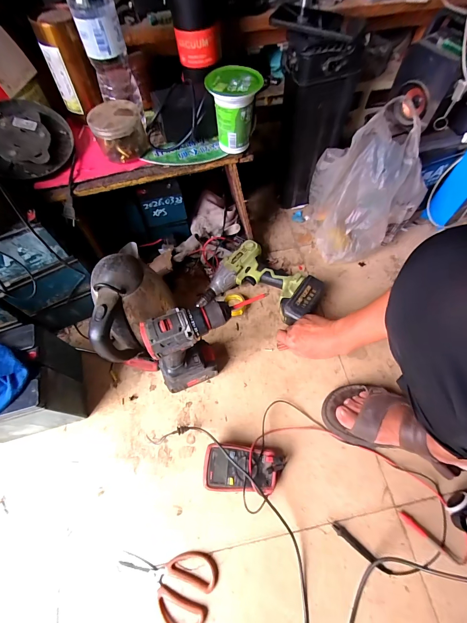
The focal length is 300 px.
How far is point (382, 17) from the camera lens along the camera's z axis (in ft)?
2.059

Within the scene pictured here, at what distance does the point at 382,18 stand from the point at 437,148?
29.6 cm

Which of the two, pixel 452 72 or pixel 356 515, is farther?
pixel 452 72

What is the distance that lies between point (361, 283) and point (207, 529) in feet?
2.093

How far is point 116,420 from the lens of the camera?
617 mm

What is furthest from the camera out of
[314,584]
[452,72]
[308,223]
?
[308,223]

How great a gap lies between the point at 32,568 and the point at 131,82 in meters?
0.872

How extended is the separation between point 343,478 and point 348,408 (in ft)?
0.426

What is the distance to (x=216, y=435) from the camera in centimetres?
59.2

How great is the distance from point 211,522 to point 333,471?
0.808 ft

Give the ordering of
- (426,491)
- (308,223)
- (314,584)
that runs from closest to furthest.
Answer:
1. (314,584)
2. (426,491)
3. (308,223)

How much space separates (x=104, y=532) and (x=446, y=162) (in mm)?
1062

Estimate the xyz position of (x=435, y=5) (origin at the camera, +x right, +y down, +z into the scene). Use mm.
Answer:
(437, -663, 638)

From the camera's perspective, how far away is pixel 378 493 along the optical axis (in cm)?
54.9

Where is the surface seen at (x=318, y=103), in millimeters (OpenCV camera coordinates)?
(177, -431, 612)

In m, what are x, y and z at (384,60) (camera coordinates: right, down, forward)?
(0.367, -0.608, 0.716)

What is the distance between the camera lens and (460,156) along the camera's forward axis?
0.692 m

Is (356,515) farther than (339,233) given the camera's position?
No

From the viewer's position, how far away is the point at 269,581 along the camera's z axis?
19.48 inches

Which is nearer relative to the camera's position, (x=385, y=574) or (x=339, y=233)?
(x=385, y=574)

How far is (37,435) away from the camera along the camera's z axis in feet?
1.996

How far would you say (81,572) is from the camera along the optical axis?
505 mm

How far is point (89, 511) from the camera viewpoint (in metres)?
0.545
